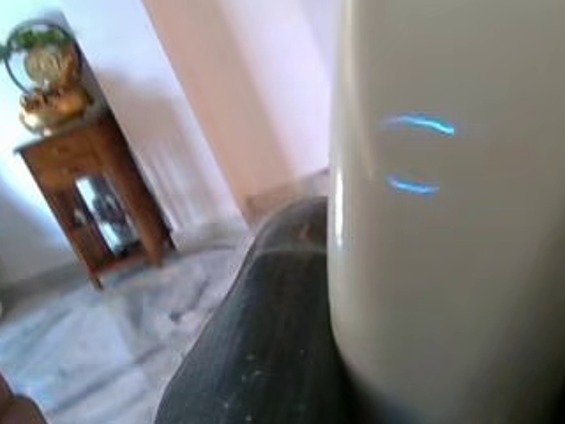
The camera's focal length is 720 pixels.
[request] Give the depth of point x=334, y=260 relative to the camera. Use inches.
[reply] 2.4 in.
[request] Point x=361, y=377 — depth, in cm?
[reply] 6.4 cm.
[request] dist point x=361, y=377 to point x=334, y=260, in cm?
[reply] 1.1 cm.
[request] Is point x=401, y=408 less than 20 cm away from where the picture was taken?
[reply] Yes.
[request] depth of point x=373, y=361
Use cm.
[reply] 6.3 cm.
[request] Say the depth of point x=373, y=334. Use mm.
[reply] 62 mm.
